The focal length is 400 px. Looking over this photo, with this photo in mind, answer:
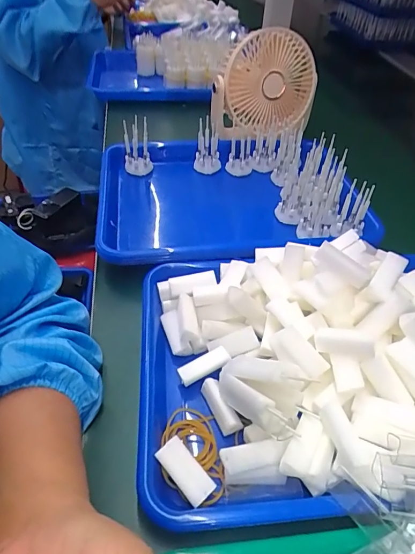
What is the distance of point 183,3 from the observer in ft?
3.369

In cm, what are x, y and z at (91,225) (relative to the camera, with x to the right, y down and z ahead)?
(-28.7, -12.7, 100.4)

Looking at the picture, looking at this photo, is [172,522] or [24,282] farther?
[24,282]

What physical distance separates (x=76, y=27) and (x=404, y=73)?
2.686 ft

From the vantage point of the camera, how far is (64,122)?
1083 mm

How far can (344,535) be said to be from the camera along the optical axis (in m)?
0.257

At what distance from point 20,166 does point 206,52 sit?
0.671 m

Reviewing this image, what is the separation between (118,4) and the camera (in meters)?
1.060

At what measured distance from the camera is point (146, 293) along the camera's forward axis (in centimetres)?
40.9

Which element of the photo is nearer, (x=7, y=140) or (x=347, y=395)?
(x=347, y=395)

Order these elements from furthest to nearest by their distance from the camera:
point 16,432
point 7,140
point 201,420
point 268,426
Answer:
point 7,140 > point 201,420 > point 268,426 > point 16,432

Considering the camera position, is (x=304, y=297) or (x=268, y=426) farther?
(x=304, y=297)

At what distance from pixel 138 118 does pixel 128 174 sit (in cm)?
7.6

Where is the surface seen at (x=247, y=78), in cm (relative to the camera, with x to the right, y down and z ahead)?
(6.0, -29.5, 60.0)

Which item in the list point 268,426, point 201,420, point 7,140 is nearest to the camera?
point 268,426

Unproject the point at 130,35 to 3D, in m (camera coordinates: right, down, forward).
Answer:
(-0.187, -0.581, 0.974)

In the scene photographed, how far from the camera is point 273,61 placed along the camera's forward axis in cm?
58.9

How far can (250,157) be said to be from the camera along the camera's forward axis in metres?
0.585

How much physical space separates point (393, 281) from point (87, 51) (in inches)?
38.09

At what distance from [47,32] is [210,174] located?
0.548 m

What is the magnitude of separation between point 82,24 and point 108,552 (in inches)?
35.87

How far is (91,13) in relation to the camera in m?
0.822

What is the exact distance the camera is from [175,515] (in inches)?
10.40
